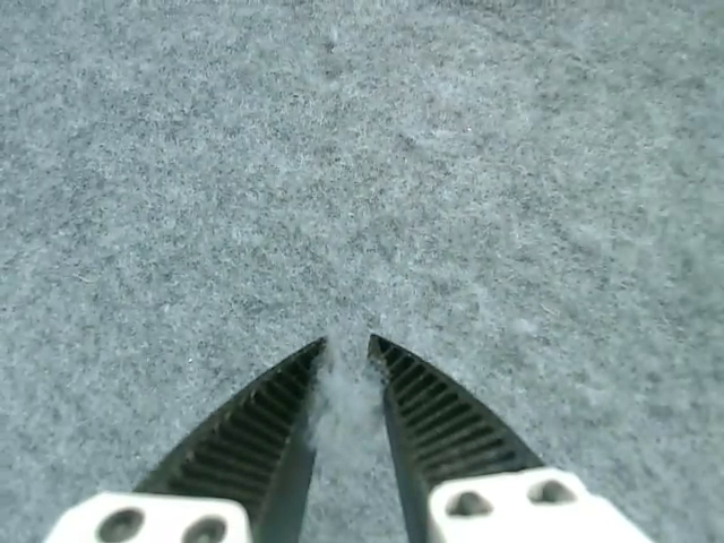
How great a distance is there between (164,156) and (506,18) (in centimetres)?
13.4

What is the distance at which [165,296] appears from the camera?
173 mm

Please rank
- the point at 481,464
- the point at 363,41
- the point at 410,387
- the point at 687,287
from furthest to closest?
the point at 363,41 → the point at 687,287 → the point at 410,387 → the point at 481,464

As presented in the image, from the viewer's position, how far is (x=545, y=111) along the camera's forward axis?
0.565 ft

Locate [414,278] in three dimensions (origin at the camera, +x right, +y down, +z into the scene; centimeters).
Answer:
(1.7, 0.2, 16.2)

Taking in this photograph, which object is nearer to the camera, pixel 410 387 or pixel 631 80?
pixel 410 387

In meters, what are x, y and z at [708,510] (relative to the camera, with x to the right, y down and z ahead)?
(0.091, 0.063, 0.133)

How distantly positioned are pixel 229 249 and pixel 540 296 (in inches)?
4.04

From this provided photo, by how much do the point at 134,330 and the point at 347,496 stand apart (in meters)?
0.09

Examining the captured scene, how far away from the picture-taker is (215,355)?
165 mm

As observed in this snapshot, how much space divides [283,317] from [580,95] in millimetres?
123

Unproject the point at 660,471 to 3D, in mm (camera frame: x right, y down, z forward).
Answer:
(80, 54, 138)

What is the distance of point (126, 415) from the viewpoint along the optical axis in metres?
0.16

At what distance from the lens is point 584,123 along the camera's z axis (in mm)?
169

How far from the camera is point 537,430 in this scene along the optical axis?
0.14m

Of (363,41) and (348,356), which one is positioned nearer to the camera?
(348,356)

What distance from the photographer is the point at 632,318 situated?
5.88 inches

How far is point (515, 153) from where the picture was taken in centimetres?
17.0

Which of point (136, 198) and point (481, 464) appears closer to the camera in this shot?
point (481, 464)

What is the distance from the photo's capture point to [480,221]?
16.5cm

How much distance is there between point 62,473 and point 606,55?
22.4 centimetres

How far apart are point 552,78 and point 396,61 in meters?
0.06

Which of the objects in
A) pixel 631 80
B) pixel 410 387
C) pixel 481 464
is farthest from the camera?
pixel 631 80
